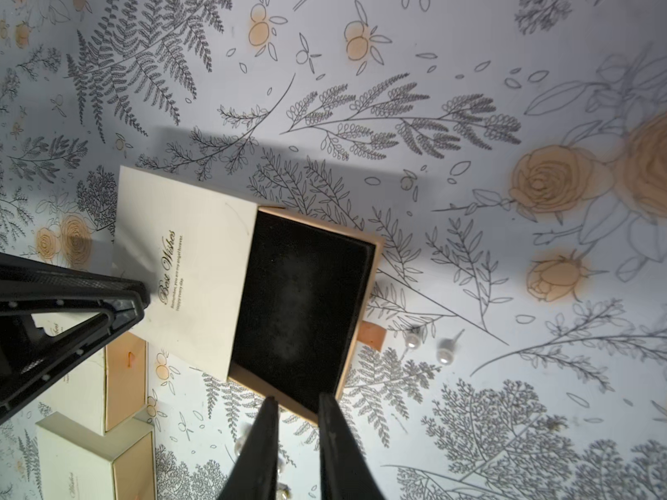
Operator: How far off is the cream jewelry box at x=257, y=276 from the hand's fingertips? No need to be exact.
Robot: 7 cm
